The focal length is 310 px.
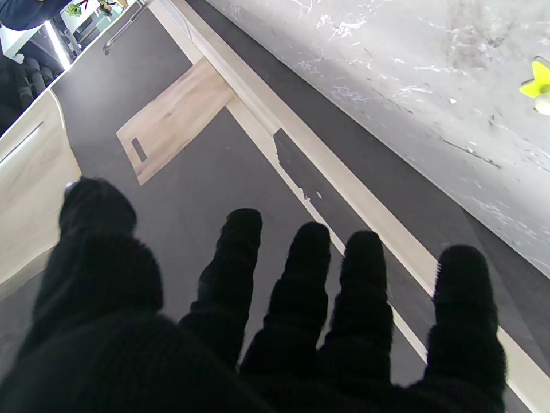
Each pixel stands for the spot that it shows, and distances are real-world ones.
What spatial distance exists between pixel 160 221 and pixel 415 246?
47.1cm

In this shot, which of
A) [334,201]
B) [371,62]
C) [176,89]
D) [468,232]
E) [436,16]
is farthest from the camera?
[176,89]

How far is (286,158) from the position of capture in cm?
57.1

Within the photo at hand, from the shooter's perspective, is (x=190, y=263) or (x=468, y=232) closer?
(x=468, y=232)

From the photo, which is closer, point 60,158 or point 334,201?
point 334,201

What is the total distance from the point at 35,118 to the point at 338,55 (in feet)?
3.066

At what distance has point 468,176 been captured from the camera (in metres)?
0.327

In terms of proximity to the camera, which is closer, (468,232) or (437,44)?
(437,44)

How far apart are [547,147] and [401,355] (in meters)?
0.309

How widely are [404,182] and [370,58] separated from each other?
0.195 m

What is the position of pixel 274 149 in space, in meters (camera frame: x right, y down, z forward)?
(-0.003, -0.107, 0.590)

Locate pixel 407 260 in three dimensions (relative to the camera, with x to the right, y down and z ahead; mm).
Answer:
(168, 69, 418)

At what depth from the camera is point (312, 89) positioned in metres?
0.512

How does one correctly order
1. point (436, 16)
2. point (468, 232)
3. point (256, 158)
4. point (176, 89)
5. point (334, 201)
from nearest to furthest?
point (436, 16), point (468, 232), point (334, 201), point (256, 158), point (176, 89)

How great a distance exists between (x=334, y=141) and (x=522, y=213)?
0.256 m

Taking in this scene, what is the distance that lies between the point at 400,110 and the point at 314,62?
0.499 feet

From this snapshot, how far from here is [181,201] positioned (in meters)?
0.633

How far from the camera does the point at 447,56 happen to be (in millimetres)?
229

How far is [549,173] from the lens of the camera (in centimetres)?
23.6

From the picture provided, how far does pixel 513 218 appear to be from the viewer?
319 millimetres

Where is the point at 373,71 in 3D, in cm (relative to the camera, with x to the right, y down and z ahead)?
(9.8, -13.6, 32.3)

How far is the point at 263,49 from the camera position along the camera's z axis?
56.7 cm

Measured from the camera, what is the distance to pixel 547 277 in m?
0.345
